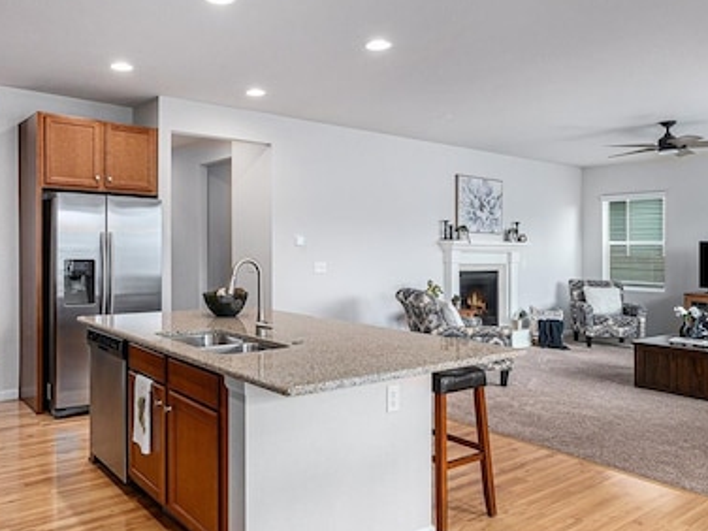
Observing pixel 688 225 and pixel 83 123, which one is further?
pixel 688 225

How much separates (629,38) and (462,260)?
4.47 meters

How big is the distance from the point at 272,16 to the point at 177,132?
7.41 ft

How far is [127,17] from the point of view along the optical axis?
327cm

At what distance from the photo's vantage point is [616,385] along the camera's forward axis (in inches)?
249

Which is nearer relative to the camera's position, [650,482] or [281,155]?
[650,482]

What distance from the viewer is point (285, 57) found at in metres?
4.11

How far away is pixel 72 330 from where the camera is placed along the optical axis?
4557 mm

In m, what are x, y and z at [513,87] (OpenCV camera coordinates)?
(1.28, -1.46, 5.12)

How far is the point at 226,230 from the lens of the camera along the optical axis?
297 inches

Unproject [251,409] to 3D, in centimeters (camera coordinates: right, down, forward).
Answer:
(-38, 52, 223)

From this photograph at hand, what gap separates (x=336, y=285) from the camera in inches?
266

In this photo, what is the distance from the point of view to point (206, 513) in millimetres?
2526

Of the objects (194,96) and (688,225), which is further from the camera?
(688,225)

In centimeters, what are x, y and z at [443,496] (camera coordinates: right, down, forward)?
(39, 105, 296)

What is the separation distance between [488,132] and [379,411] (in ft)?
17.0

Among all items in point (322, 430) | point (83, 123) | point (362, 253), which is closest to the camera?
point (322, 430)

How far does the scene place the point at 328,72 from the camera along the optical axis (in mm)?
4535

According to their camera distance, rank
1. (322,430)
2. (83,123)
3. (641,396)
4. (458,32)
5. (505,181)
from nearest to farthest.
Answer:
1. (322,430)
2. (458,32)
3. (83,123)
4. (641,396)
5. (505,181)

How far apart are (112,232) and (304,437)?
10.0ft

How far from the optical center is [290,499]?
2.36 m

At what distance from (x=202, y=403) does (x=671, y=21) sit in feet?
10.9

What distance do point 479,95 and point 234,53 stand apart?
232 centimetres
